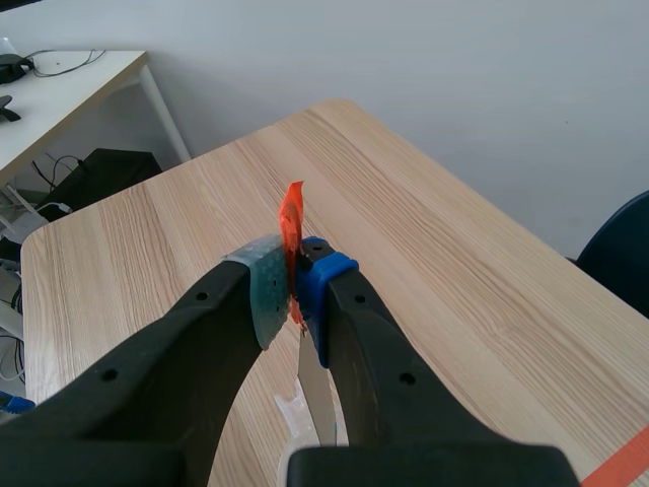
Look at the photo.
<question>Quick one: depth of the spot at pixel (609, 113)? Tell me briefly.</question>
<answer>I'd estimate 843 mm.</answer>
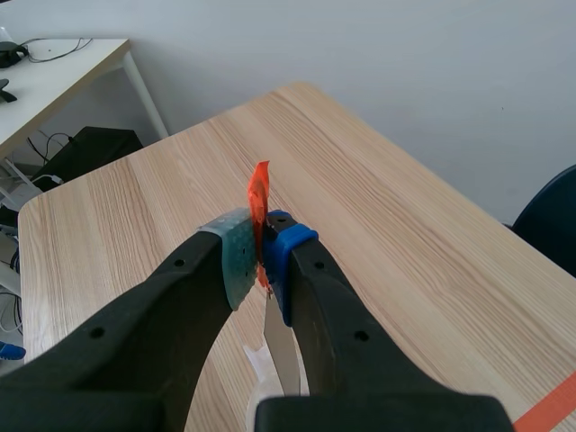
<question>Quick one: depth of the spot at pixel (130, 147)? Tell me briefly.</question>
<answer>I'd estimate 1201 mm.</answer>
